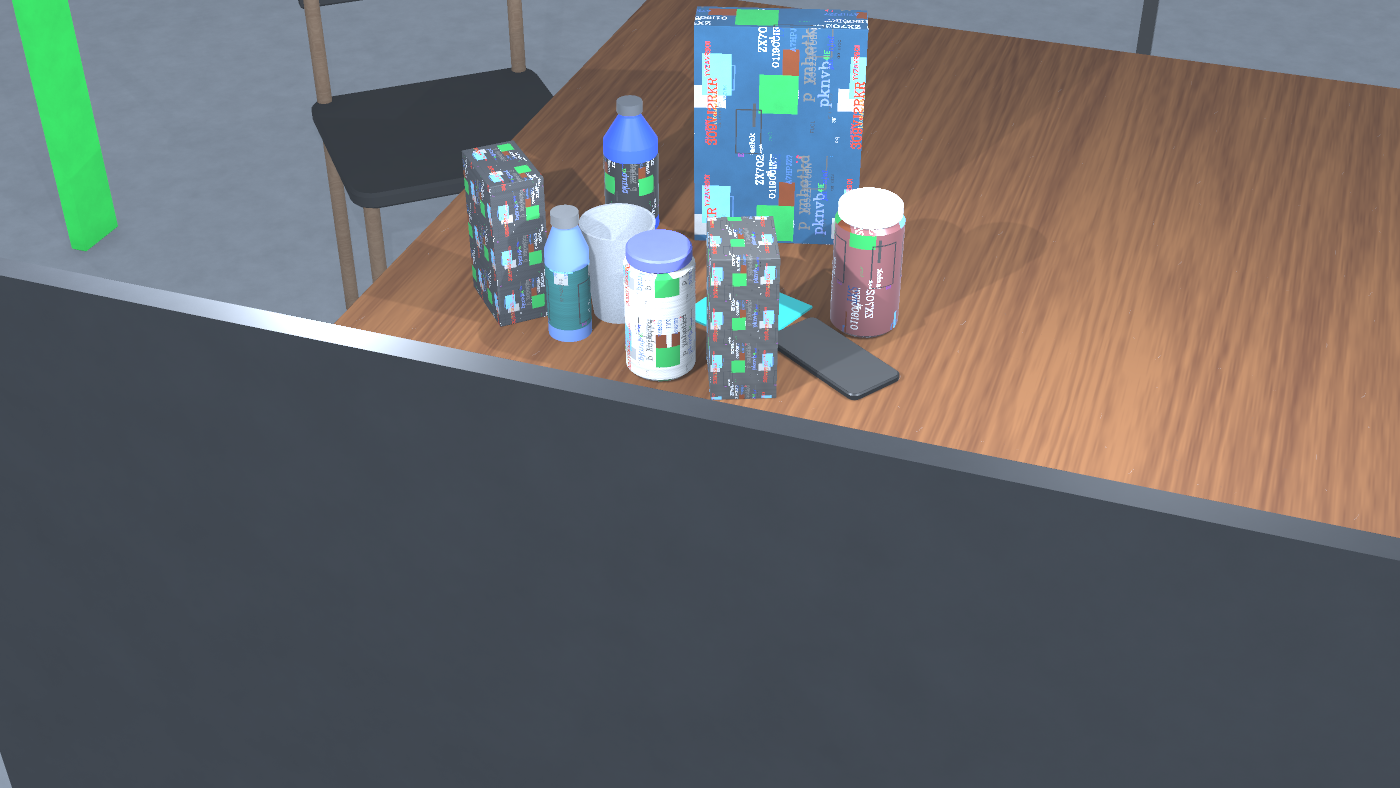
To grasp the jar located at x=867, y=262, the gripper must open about seven centimetres.
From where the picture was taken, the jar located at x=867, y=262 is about one hundred eighty-two centimetres away.
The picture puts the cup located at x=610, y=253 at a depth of one hundred eighty-four centimetres.
